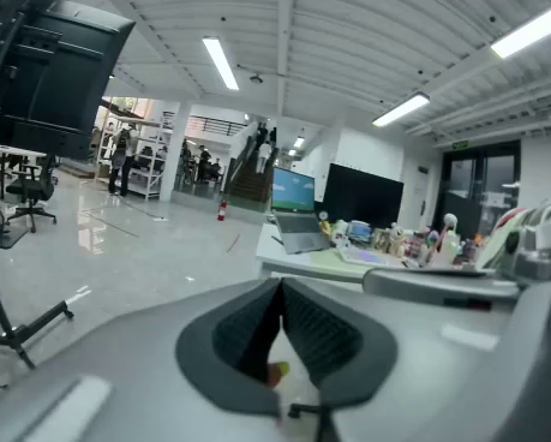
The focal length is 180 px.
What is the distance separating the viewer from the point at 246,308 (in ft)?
0.275

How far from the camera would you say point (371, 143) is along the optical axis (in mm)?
2665

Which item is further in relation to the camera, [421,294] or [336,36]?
[336,36]

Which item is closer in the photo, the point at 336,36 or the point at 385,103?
the point at 336,36

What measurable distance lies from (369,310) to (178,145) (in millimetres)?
3778

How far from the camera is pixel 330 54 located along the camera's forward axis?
4.975 feet

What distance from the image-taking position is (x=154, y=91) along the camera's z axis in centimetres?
271.4

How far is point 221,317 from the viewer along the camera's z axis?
2.74 inches

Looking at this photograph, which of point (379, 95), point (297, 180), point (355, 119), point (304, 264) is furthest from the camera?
point (355, 119)

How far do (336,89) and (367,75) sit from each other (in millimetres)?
546

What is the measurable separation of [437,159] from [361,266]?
145.22 inches

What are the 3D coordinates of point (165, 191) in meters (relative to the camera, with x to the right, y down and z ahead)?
(-2.154, -0.516, 3.172)

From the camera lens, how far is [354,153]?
106.48 inches

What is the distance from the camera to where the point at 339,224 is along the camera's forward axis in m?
1.040

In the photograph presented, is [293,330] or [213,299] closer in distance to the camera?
[213,299]

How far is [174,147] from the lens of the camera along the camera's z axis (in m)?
2.998

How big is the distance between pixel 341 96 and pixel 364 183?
2.094 meters

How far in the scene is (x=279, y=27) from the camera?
1.128 metres

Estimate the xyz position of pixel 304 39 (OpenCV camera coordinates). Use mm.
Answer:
(323, -1929, 1339)

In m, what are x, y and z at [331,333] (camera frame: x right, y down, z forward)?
(0.024, 0.049, 0.073)

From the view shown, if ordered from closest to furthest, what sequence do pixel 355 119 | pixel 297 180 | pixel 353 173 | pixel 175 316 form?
1. pixel 175 316
2. pixel 297 180
3. pixel 353 173
4. pixel 355 119

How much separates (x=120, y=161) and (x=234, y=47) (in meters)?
2.678
